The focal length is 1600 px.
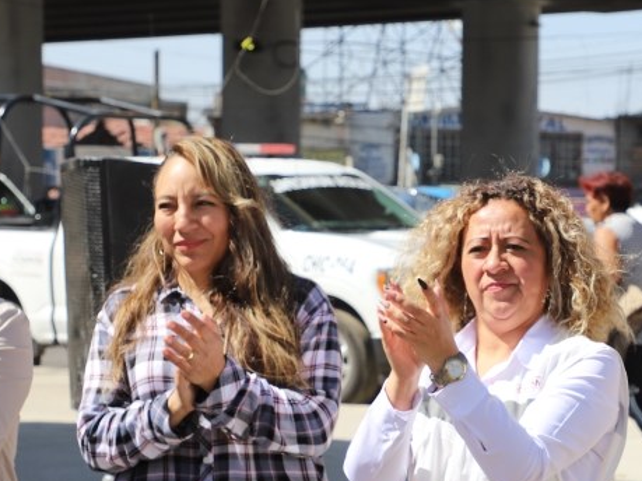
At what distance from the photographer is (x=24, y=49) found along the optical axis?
35.4 meters

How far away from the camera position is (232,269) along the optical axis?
12.2ft

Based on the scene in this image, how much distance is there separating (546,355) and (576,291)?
0.55ft

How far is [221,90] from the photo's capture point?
30732 millimetres

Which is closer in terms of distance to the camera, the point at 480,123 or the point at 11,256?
the point at 11,256

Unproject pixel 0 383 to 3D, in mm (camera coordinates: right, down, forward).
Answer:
(-721, 324, 3637)

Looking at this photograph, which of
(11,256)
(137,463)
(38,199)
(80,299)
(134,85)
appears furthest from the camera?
(134,85)

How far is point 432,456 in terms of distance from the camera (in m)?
3.23

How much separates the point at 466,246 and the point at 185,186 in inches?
27.4

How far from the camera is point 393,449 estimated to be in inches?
128

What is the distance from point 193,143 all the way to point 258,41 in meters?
31.0

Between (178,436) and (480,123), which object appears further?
(480,123)

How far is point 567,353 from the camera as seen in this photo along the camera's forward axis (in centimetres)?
327

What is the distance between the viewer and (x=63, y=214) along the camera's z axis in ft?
20.7

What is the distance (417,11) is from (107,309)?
1444 inches

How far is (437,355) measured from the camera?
305cm

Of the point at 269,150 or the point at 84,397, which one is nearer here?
the point at 84,397

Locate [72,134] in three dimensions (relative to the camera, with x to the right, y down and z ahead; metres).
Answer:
(-2.62, -1.11, 17.14)

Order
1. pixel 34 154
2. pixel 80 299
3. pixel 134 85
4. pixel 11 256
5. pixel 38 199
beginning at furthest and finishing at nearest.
1. pixel 134 85
2. pixel 34 154
3. pixel 38 199
4. pixel 11 256
5. pixel 80 299

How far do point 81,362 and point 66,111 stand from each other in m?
12.0

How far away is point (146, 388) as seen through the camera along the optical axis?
3641 mm

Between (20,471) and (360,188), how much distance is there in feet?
20.8

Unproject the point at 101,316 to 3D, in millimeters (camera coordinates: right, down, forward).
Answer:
(-527, 184, 3876)
